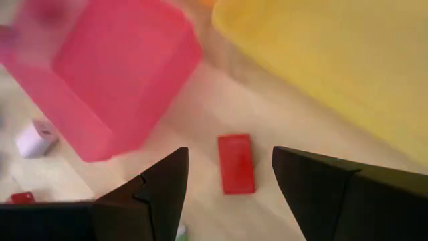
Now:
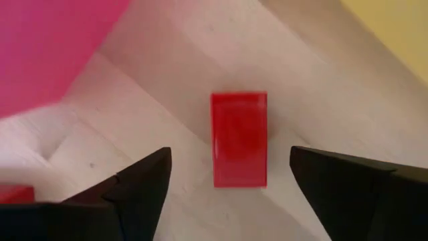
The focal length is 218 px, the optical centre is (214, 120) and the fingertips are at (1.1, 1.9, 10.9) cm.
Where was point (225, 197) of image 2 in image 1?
[230, 202]
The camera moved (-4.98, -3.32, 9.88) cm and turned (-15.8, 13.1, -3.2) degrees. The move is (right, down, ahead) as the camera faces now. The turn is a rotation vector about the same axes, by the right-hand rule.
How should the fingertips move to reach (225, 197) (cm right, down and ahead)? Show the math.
Match in image 1: (230, 202)
Lens distortion: small
Without the rotation = (230, 202) rotated by (15.8, -13.1, 3.2) degrees = (177, 138)
Disparity in y = 138 - 197 = -59 px
Pixels from centre = 138 - 120 = 18 px
Depth = (focal length × move down - pixels from centre × move ahead) / disparity = (218 × (-3.32) - 18 × 9.88) / (-59) = (-723.76 - 177.84) / (-59) = -901.6 / (-59) = 15.3 cm
Right of the camera = (x - centre x) × depth / focal length = (225 - 214) × 15.3 / 218 = 0.8 cm
Down from the camera = (y - centre y) × depth / focal length = (197 - 120) × 15.3 / 218 = 5.4 cm
Offset = (right, down, depth) - fingertips = (0.8, 5.4, 15.3) - (1.1, 1.9, 10.9) = (-0.3, 3.5, 4.4) cm
Between the fingers? no
